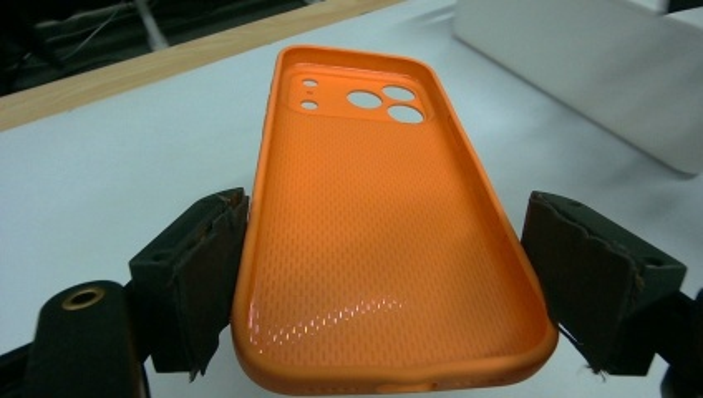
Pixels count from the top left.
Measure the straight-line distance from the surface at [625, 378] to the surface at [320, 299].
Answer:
19.5 cm
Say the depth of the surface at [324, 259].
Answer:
9.3 cm
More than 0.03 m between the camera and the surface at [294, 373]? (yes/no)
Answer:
yes
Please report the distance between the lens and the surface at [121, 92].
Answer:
37.0 cm
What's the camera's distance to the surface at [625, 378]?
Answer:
18.8 cm
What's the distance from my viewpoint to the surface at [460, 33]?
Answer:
38.0 cm
